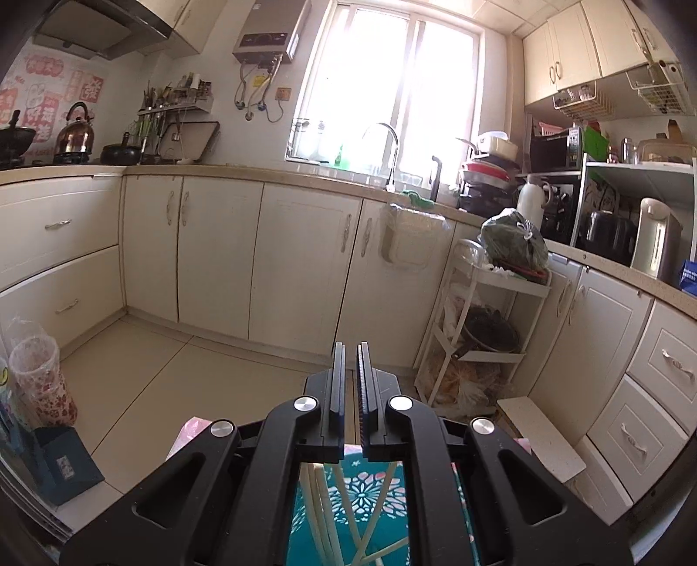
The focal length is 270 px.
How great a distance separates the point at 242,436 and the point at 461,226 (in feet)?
3.435

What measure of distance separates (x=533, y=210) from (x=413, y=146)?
82.1 centimetres

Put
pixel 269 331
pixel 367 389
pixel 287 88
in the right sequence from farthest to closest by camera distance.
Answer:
pixel 287 88 > pixel 269 331 > pixel 367 389

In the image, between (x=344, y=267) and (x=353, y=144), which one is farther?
(x=353, y=144)

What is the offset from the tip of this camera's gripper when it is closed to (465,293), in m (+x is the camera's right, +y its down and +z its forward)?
(0.401, 0.001, 0.711)

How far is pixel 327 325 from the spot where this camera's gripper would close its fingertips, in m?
0.967

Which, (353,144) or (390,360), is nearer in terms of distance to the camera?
(390,360)

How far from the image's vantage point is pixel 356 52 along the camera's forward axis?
1.237 metres

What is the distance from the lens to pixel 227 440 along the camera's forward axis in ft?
0.198

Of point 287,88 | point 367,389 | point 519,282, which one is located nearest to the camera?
point 367,389

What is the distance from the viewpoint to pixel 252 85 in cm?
120.5

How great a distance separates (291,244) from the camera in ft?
3.222

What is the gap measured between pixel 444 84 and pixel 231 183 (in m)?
1.470

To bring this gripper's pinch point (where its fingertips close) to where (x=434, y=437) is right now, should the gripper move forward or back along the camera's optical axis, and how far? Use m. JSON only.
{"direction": "back", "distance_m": 0.068}

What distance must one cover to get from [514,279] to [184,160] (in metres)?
1.641

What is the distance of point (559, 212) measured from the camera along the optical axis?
0.910m

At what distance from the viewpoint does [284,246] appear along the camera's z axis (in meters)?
0.985

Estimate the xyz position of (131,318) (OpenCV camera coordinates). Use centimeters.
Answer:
(-113.3, 18.9, 106.9)

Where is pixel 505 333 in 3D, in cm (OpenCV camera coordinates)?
(63.1, 20.0, 92.2)

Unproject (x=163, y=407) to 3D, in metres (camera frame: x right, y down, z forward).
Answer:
(-0.636, 0.431, 0.697)

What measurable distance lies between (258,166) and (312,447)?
1583 millimetres

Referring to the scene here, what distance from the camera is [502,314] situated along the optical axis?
1.030 meters

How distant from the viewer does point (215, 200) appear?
92.5cm

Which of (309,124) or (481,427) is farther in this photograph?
(309,124)

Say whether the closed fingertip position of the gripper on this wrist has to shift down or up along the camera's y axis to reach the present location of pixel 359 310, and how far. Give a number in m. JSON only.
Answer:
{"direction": "down", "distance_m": 0.074}

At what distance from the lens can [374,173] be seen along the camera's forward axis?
4.774ft

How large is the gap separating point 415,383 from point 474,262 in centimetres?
59.9
